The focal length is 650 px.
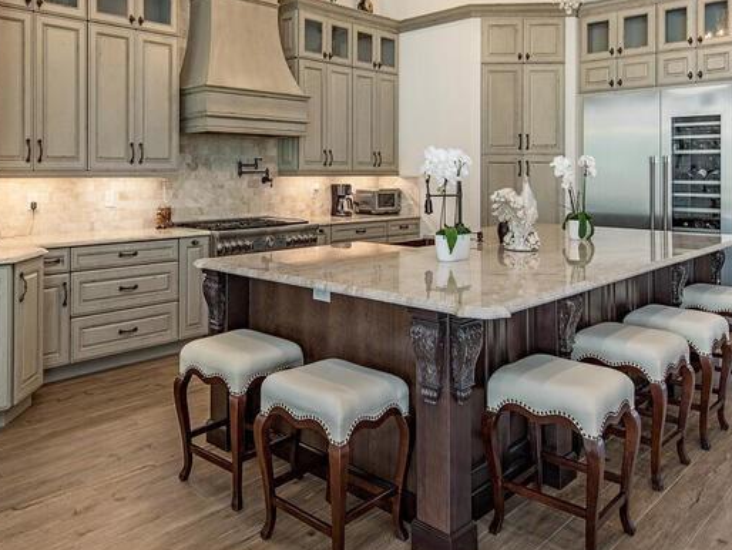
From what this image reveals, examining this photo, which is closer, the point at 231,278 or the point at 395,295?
the point at 395,295

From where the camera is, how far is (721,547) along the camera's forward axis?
2750 mm

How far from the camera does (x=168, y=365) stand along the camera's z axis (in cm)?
471

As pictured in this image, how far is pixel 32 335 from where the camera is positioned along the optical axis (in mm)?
3718

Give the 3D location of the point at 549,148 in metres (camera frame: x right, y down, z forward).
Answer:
(1.75, -1.27, 6.46)

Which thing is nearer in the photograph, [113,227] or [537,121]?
[113,227]

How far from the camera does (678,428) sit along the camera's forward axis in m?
3.41

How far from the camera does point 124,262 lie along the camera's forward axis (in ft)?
14.5

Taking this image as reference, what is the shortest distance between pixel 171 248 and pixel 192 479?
2.09m

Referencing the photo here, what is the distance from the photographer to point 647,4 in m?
5.92

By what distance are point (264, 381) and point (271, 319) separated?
0.67 meters

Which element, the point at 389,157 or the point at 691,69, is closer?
the point at 691,69

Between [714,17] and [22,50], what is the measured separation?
18.3 feet

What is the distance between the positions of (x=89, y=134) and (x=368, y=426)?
10.4ft

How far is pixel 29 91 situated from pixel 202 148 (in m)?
1.68

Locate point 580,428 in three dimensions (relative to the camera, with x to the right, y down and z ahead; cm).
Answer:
(73, 51, 247)

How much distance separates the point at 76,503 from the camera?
2.82m

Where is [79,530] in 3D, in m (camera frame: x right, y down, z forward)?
(-1.14, 0.98, 2.63)

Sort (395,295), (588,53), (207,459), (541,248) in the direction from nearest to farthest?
(395,295) < (207,459) < (541,248) < (588,53)

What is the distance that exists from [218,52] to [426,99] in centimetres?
257

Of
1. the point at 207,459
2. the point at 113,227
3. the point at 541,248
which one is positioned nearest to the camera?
the point at 207,459

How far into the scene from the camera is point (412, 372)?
2715 millimetres

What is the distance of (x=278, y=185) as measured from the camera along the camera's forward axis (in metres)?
6.19
